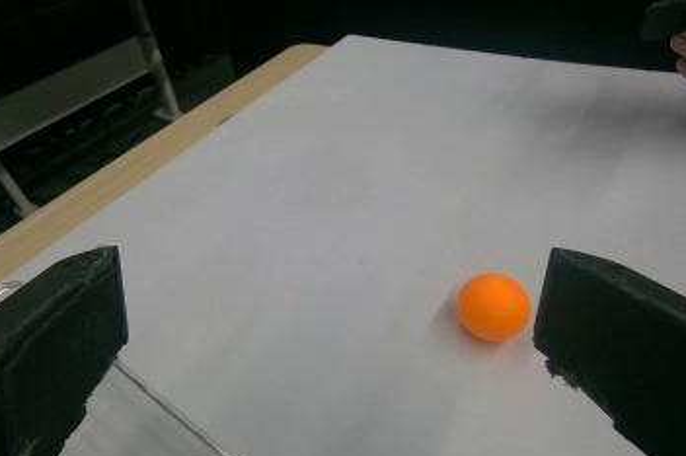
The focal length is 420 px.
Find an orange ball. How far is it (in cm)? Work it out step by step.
Pixel: (494, 303)
Edge pixels: (493, 273), (493, 340)
Size in pixels = 340 - 273 = 67 px
Physical size ≈ 3.8 cm
Distance from the camera = focal length × physical size / size in pixels = 420 × 3.8 / 67 = 23.8 cm
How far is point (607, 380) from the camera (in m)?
0.074
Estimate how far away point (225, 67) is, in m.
2.444
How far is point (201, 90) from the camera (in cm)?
226.9
